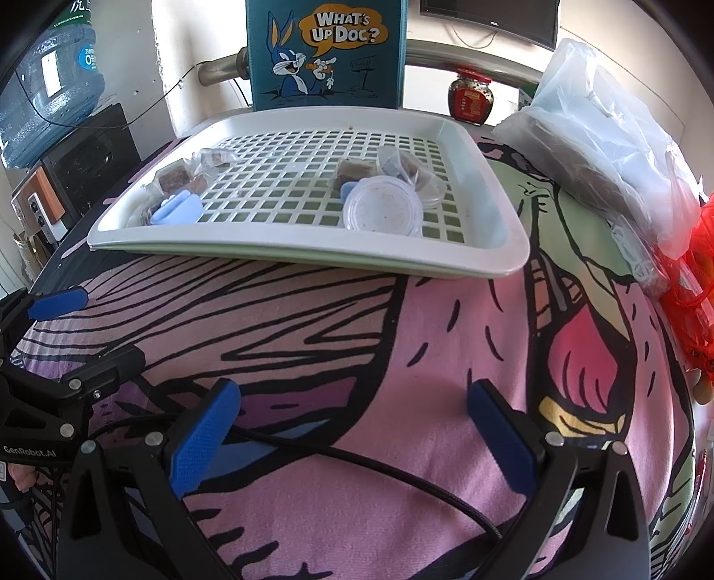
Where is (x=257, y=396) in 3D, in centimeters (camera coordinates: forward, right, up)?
(11.2, -4.3, -4.3)

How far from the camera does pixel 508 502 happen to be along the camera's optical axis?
0.255 ft

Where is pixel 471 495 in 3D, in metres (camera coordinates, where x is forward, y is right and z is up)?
(0.083, 0.048, -0.078)

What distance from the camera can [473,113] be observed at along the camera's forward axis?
1.177 ft

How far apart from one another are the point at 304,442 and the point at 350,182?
143 millimetres

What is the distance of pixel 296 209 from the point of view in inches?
6.81

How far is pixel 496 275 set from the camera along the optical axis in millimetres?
111

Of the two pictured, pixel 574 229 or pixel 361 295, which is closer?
pixel 361 295

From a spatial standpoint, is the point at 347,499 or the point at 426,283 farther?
the point at 426,283

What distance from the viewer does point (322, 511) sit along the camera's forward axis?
0.082 m

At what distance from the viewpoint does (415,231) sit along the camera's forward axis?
13.9 cm

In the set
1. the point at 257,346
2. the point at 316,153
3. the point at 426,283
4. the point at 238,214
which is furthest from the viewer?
the point at 316,153

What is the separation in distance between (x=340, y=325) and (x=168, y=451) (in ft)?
0.316

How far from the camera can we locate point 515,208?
20.1cm

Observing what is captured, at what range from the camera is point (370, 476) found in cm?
9.1

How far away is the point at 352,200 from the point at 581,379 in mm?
162

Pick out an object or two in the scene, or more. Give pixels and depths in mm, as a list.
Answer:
- lidded cup (383, 210): 138 mm

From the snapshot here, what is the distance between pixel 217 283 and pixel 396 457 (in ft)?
0.444
